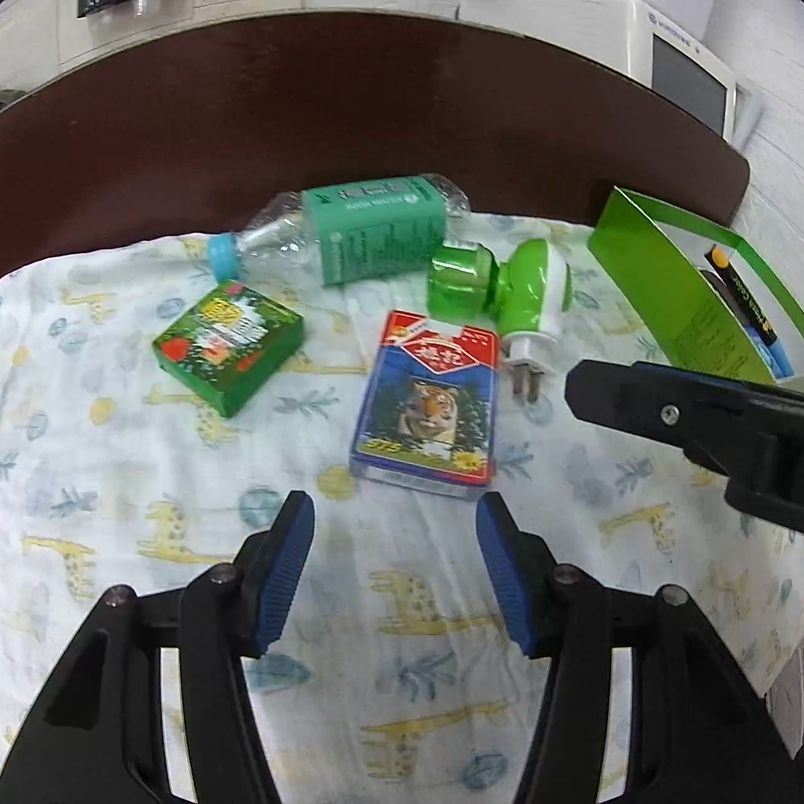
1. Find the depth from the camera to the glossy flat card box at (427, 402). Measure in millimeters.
161 mm
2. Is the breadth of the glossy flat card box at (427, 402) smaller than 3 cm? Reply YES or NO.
NO
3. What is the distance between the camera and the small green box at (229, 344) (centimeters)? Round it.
17 cm
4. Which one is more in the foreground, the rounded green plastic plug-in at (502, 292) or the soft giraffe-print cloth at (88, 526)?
The soft giraffe-print cloth
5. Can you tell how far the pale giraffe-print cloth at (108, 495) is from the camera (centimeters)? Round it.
13 cm
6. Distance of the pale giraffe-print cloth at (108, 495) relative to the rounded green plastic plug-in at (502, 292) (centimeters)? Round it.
22 cm
